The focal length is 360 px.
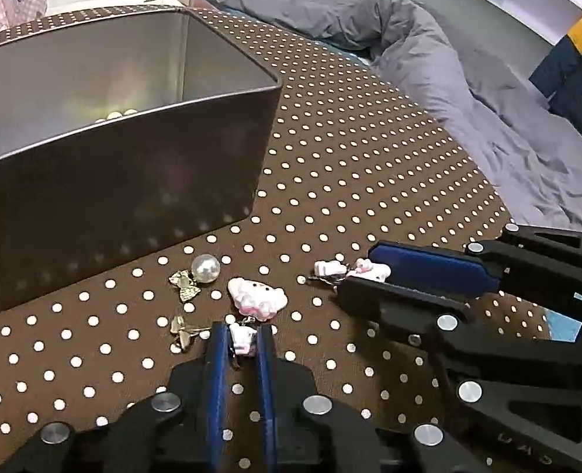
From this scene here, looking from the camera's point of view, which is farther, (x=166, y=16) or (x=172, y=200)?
(x=166, y=16)

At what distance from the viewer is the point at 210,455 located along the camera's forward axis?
6.4cm

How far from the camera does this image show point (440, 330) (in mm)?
104

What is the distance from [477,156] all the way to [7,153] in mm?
709

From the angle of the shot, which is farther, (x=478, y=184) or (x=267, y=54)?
(x=267, y=54)

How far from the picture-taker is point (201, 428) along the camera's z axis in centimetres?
7.0

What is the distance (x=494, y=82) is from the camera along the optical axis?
985 millimetres

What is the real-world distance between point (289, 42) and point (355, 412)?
1.100ft

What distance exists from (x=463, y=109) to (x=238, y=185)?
74.3 centimetres

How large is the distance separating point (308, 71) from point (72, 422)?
0.960 ft

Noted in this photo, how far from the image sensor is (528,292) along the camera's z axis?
0.425 ft

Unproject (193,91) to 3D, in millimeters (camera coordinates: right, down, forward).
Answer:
(-49, -76, 173)

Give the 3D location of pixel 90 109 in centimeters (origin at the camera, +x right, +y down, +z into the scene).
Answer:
(-10.4, -6.9, 16.2)

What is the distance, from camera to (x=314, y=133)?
222mm

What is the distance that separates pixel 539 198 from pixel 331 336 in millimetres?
732

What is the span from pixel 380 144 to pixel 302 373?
0.184 meters

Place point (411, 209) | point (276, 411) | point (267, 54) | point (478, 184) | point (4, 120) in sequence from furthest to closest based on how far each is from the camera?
point (267, 54) → point (478, 184) → point (411, 209) → point (4, 120) → point (276, 411)

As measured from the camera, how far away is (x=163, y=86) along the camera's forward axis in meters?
0.182

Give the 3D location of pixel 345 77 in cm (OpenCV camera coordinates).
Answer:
(5.2, -14.0, 29.7)

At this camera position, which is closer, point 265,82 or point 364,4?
point 265,82

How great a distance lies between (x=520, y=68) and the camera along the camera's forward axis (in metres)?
1.213

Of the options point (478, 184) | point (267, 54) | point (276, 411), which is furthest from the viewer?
point (267, 54)

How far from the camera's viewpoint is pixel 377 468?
2.25 inches
